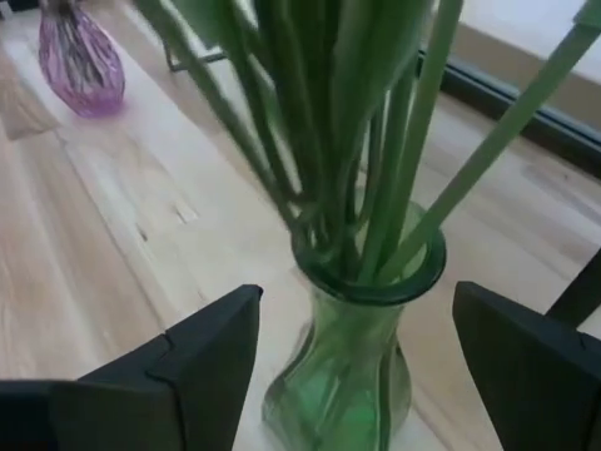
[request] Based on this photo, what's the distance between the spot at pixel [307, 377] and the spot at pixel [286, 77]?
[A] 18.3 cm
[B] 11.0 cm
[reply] B
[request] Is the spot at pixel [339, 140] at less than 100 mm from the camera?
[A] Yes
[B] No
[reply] A
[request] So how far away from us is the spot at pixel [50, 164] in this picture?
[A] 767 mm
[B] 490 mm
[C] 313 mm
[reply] C
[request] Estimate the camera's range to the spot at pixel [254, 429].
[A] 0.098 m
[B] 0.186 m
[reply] B
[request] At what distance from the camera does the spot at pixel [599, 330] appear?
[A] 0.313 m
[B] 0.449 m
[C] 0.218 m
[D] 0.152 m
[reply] C
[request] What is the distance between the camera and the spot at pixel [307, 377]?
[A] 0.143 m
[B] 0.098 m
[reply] A
